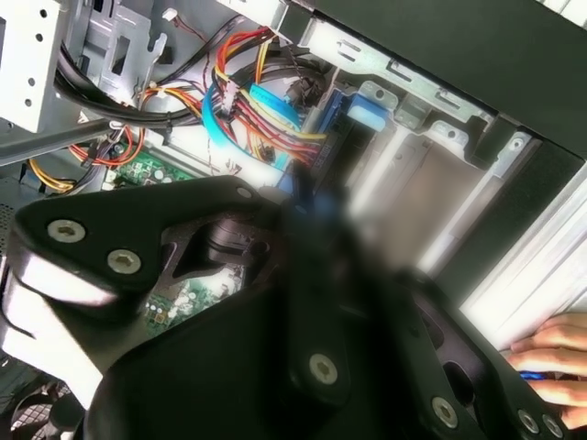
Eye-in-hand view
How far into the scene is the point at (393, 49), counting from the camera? about 5.3 inches
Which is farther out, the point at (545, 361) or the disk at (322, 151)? the point at (545, 361)
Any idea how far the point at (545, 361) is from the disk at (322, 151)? about 13.0 inches
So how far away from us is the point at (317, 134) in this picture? about 6.5 inches
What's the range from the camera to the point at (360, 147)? about 6.7 inches
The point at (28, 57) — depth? about 6.2 inches
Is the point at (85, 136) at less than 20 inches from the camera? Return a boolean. true
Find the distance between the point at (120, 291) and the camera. about 2.5 inches
